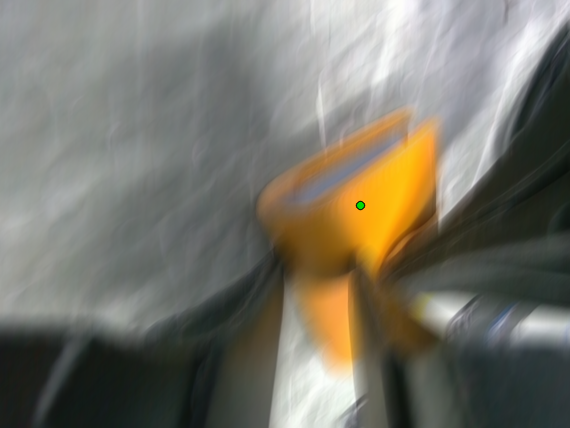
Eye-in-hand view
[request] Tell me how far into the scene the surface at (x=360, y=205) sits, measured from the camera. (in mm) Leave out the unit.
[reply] 135
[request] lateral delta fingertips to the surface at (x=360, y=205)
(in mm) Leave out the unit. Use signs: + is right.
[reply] 15
